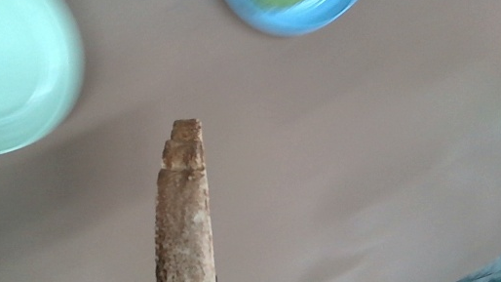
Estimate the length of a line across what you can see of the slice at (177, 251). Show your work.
Actual size ≈ 1.9 cm
Edges: (155, 254), (212, 249)
Apparent size = √((212 - 155)² + (254 - 249)²) = 57 px
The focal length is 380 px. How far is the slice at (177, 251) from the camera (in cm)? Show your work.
Depth = focal length × actual size / apparent size = 380 × 1.9 / 57 = 12.7 cm
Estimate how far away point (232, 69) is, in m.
0.448
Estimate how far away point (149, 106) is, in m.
0.435
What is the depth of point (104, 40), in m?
0.392
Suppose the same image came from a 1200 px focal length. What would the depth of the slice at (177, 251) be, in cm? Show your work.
Depth = focal length × actual size / apparent size = 1200 × 1.9 / 57 = 40.0 cm
